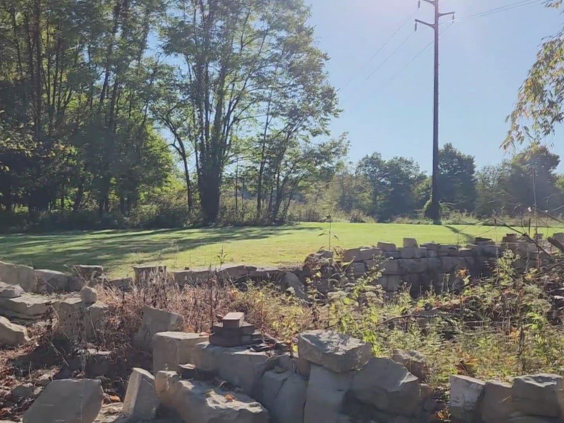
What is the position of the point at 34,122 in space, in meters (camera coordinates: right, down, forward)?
(-10.07, -3.64, 23.89)

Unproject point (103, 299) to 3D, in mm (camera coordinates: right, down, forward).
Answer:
(-1995, 985, 6578)

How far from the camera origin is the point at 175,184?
123 feet

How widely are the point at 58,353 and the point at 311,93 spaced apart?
25559 mm

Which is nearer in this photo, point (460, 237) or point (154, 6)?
point (460, 237)

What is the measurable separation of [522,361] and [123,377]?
11.2 ft

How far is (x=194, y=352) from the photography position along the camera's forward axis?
4397 mm

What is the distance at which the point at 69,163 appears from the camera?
24.9m

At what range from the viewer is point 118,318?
606 centimetres

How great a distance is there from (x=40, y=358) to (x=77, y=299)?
36.4 inches

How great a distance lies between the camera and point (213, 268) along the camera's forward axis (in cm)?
792

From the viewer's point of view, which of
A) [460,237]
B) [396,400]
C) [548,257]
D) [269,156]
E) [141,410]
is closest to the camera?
[396,400]

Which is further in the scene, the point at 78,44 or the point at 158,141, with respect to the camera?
the point at 158,141

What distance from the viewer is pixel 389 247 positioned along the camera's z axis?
992 centimetres

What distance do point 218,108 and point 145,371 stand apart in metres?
25.5

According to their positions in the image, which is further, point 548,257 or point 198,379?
point 548,257

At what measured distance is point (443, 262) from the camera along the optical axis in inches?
406

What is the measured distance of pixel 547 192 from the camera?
56.5ft

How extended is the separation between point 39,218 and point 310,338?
21.1 m

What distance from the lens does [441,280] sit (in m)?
10.1

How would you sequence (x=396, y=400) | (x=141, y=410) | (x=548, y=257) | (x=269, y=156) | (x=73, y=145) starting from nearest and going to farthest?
(x=396, y=400)
(x=141, y=410)
(x=548, y=257)
(x=73, y=145)
(x=269, y=156)

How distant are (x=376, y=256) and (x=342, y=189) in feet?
114

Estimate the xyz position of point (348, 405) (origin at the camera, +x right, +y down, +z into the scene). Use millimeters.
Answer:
(388, 1133, 3420)
